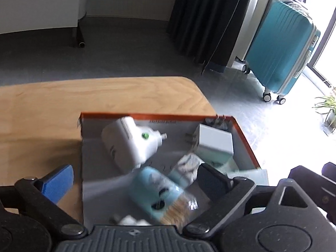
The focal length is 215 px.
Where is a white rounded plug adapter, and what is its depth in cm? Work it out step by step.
Location: (125, 142)
Edges: (114, 120), (148, 158)
Size in pixels = √((148 − 114)² + (158 − 120)²) = 51 px
Physical size ≈ 5.6 cm
Distance = focal length × physical size ÷ size in pixels = 215 × 5.6 ÷ 51 = 23.6 cm
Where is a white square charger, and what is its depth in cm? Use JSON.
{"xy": [215, 140], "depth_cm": 25.0}
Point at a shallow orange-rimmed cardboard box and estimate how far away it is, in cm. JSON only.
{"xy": [245, 142], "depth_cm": 27.2}
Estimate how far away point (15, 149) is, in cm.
24.4
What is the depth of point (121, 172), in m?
0.25
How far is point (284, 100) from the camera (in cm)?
118.8
